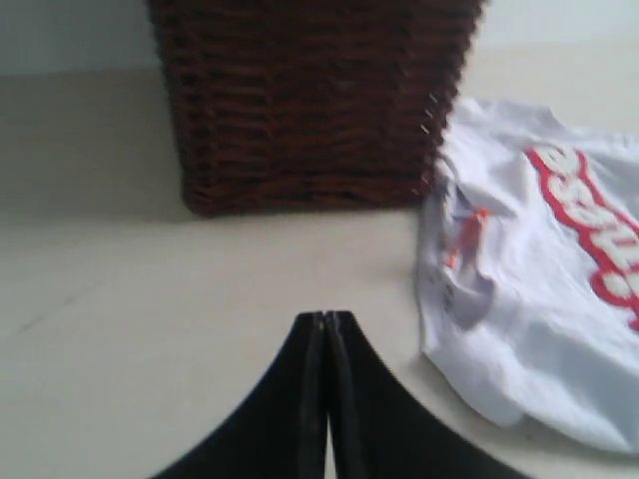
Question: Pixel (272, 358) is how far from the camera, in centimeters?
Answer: 32.5 cm

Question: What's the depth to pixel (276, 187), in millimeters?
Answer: 408 mm

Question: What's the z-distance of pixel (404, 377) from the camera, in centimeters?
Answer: 32.5 cm

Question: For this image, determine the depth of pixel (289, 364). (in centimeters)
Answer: 9.0 cm

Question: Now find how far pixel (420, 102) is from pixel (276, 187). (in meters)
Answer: 0.134 m

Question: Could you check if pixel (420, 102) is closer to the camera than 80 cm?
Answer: yes

